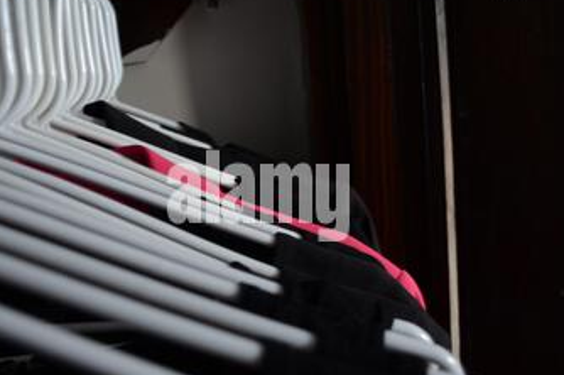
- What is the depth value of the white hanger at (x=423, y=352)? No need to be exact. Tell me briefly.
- The distance between the lens and the white hanger at (x=423, y=352) is 27cm.
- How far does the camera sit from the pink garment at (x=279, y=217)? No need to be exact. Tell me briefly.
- The pink garment at (x=279, y=217) sits 44cm from the camera.
